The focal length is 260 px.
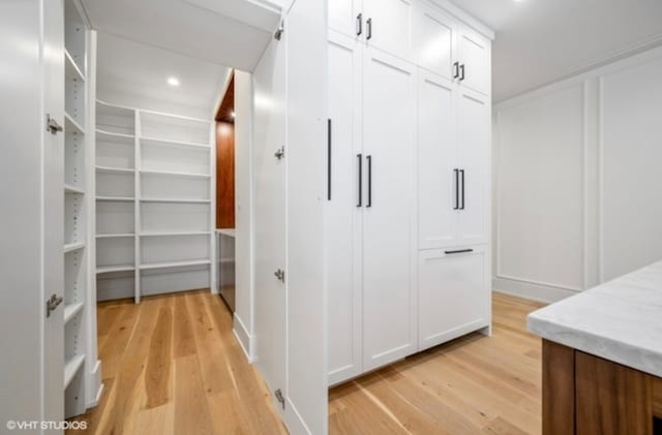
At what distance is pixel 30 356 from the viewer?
2.56ft

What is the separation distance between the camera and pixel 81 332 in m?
1.36

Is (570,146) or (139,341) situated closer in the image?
(139,341)

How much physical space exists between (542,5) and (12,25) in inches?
115

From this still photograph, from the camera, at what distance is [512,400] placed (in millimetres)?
1450

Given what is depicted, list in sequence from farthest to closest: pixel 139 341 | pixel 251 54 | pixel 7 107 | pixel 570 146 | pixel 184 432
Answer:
pixel 570 146, pixel 139 341, pixel 251 54, pixel 184 432, pixel 7 107

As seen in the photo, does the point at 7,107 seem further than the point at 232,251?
No

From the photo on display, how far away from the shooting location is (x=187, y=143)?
3508mm

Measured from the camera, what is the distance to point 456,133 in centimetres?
197

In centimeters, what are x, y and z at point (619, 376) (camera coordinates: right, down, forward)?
(45, 25, 40)

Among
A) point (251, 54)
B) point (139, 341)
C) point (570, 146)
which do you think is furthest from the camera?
point (570, 146)

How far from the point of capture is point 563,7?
193cm

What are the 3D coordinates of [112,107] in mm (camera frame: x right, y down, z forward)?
(-2574, -1290, 3033)

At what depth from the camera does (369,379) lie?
1.65 meters

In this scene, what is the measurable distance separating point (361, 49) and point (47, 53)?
139cm

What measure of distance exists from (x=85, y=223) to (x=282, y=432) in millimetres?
1470

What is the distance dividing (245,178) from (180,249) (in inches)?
89.3

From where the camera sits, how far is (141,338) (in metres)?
2.19

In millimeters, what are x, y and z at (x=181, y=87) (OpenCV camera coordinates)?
(-1855, -1617, 3199)

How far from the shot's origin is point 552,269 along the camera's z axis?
2.95 metres

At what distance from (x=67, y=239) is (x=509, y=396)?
256cm

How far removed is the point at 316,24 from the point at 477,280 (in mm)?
2133

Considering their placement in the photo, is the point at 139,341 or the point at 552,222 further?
the point at 552,222
